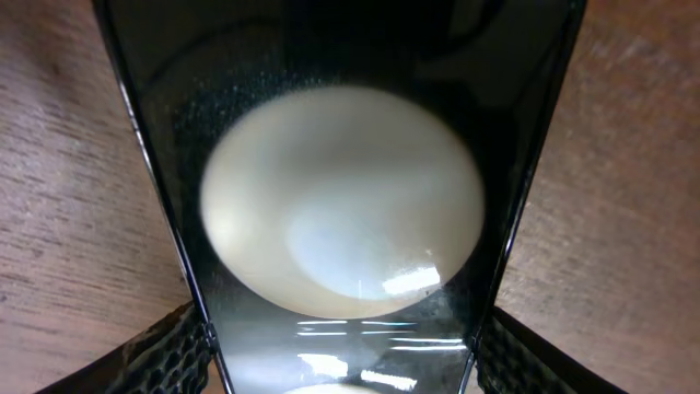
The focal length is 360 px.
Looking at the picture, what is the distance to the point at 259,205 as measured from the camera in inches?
2.75

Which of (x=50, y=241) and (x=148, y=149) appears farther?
(x=50, y=241)

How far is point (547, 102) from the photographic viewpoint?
0.06m

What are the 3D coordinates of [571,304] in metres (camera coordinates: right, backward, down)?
(0.062, -0.099, 0.030)

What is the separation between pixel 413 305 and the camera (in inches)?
3.34

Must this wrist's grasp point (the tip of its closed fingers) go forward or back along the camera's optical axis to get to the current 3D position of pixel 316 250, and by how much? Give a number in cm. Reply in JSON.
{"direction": "back", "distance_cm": 2.0}

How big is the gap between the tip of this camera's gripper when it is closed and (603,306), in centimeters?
7.2

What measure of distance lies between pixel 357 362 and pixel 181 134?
7.2cm

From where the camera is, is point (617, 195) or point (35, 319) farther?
point (35, 319)

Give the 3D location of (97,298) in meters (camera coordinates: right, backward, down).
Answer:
(-0.070, -0.097, 0.028)

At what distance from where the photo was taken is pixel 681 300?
0.321 feet

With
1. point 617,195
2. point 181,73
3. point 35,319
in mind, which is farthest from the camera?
point 35,319

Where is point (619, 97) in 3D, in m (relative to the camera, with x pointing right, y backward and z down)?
(0.053, -0.069, -0.020)

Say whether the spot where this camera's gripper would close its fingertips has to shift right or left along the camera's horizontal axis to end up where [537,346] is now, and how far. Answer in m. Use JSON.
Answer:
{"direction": "right", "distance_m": 0.038}

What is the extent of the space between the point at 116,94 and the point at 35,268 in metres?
0.06

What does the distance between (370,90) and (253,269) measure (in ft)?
0.15

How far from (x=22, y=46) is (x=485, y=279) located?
0.341 ft

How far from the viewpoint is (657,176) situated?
7.8 centimetres

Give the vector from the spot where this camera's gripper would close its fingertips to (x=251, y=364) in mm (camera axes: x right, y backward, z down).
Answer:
(-26, -2, 12)

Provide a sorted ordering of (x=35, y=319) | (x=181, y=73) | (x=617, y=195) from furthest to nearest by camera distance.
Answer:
(x=35, y=319)
(x=617, y=195)
(x=181, y=73)

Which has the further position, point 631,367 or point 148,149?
point 631,367

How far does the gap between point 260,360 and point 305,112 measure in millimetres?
70

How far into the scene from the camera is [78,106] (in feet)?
0.23

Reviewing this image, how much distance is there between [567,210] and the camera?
8.3cm

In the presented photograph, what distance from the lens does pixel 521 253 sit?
0.09 metres

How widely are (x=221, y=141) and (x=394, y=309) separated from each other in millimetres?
54

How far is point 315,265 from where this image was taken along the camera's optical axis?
7.8 centimetres
